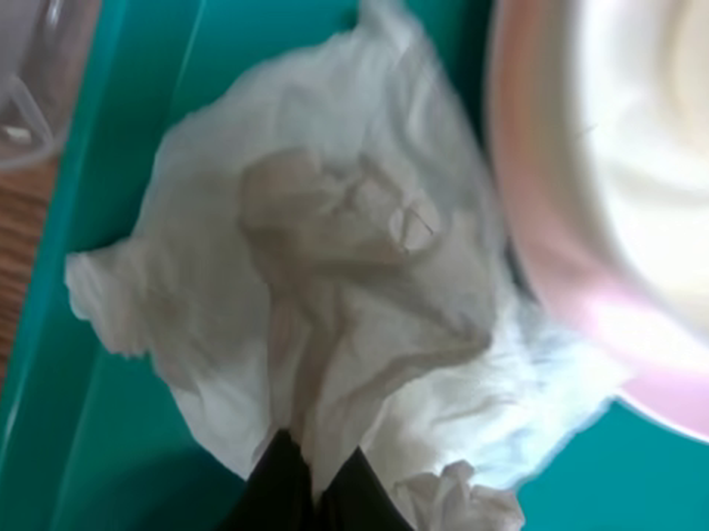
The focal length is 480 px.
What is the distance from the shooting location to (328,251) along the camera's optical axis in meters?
0.111

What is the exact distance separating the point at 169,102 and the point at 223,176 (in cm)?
2.3

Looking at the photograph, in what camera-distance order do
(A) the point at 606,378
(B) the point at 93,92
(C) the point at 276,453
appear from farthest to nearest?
1. (A) the point at 606,378
2. (B) the point at 93,92
3. (C) the point at 276,453

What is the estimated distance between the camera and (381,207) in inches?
4.45

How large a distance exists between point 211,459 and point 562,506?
0.350 ft

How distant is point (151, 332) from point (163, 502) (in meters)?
0.058

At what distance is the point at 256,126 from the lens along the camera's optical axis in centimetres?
11.2

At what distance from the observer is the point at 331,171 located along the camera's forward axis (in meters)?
0.113

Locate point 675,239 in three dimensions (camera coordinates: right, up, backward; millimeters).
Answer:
(83, 7, -131)

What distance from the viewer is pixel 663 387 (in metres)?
0.128

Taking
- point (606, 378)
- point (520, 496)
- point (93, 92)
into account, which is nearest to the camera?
point (93, 92)

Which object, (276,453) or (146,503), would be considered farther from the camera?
(146,503)

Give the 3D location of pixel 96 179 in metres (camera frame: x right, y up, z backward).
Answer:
(-0.060, 0.020, -0.106)

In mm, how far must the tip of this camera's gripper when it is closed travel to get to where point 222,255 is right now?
47

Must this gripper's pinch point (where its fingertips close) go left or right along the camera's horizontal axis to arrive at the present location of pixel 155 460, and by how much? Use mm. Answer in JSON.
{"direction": "left", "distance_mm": 47}

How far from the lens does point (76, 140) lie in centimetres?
10.1

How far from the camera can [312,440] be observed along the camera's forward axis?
0.258 feet

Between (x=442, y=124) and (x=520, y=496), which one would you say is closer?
(x=442, y=124)

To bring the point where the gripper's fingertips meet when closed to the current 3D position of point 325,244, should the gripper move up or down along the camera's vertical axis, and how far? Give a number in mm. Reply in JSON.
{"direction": "up", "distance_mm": 39}

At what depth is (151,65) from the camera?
10.8 centimetres

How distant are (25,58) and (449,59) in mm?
101

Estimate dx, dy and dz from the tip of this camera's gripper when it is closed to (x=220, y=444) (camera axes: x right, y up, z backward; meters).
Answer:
(-0.024, -0.009, -0.019)

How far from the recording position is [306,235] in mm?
112

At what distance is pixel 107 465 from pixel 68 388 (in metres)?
0.026

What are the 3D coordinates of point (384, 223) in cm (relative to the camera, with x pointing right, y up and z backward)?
(0.7, 1.0, -11.3)

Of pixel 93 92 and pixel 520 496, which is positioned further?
pixel 520 496

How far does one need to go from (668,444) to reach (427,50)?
135 mm
